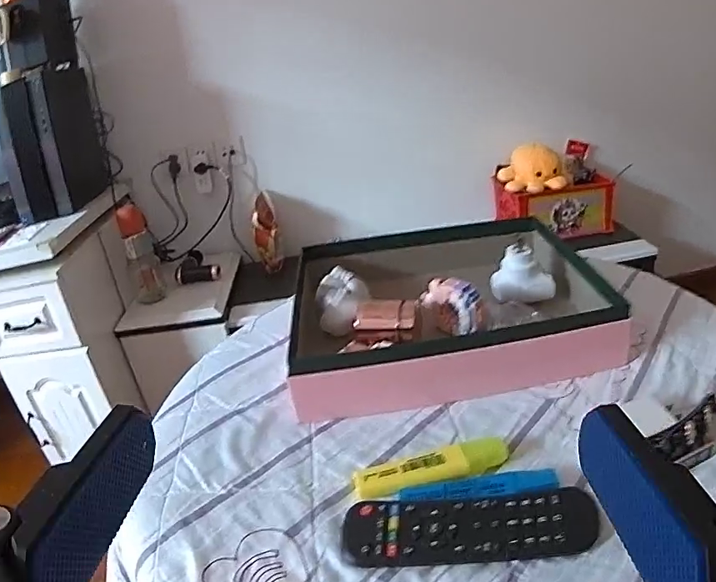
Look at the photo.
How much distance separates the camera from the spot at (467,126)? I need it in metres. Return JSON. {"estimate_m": 1.46}
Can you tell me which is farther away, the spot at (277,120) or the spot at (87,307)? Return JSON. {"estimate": "spot at (277,120)"}
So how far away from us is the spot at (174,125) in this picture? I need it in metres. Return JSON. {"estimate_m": 1.38}
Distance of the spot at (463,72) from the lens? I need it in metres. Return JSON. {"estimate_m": 1.39}
